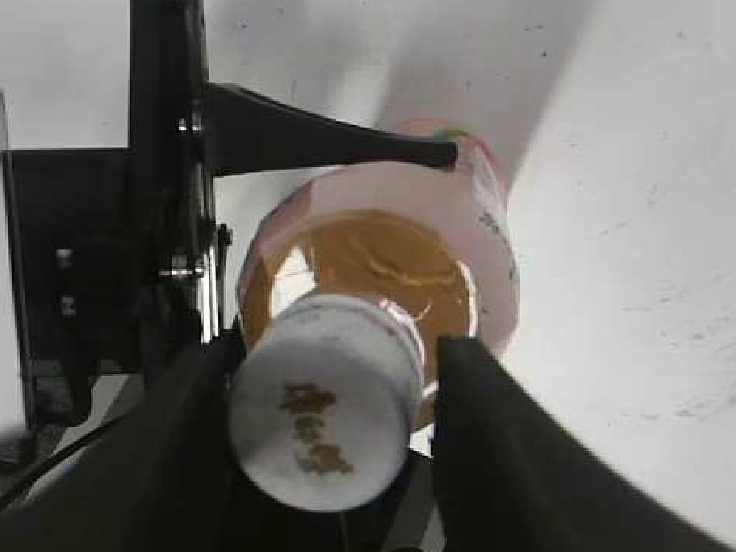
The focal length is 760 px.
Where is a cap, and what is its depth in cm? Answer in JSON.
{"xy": [322, 413], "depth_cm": 11.2}
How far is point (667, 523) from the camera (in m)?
0.071
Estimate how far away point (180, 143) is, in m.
0.208
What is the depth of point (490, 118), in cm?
31.3
